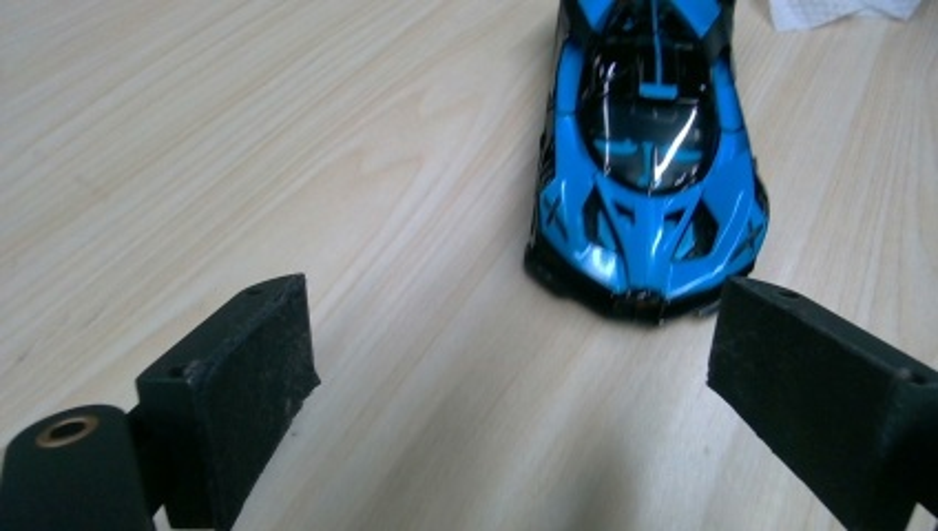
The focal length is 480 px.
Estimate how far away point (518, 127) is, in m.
0.188
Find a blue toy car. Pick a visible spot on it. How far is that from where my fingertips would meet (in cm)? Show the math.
Where the fingertips would meet: at (509, 297), depth ≈ 11.4 cm
Blue toy car: at (649, 224), depth ≈ 13.9 cm
Ahead = object depth - fingertip depth = 13.9 - 11.4 = 2.5 cm
Right of the fingertips ≈ 4.2 cm
Down from the fingertips ≈ -1.9 cm
Distance = √(ahead² + right² + down²) = √(2.5² + 4.2² + (-1.9)²) = 5.2 cm
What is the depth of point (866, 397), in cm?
6.3
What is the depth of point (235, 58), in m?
0.214
